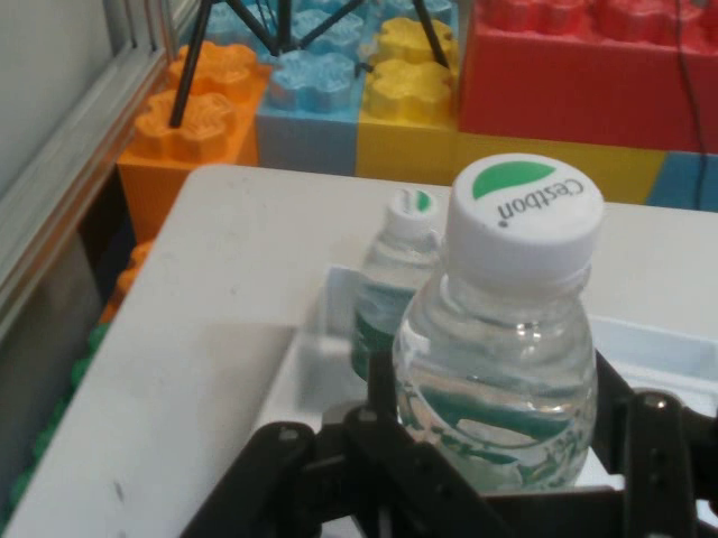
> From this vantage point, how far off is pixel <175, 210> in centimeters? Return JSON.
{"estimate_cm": 69.3}
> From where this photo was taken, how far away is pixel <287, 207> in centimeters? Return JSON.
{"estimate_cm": 70.5}
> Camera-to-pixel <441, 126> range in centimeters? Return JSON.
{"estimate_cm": 100.0}
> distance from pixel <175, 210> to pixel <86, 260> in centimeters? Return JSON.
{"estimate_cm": 42.4}
